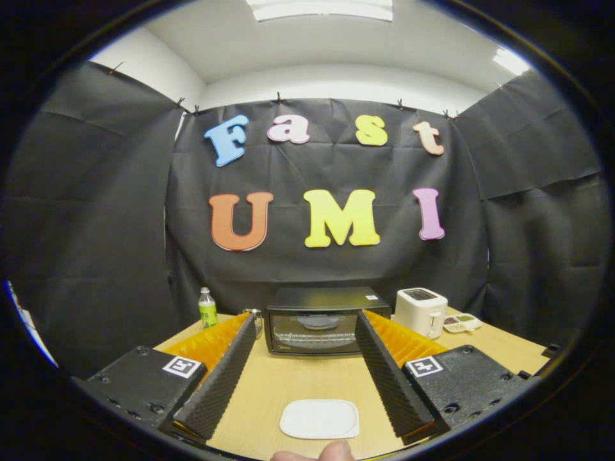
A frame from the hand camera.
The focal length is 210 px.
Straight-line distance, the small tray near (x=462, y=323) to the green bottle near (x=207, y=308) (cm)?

around 92.0 cm

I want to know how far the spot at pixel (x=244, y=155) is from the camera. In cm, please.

around 103.1 cm

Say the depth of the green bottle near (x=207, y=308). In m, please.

around 0.605 m

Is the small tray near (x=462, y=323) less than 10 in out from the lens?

nope

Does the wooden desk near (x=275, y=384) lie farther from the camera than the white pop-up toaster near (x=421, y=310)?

nope

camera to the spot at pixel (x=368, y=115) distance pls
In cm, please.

around 106.8 cm

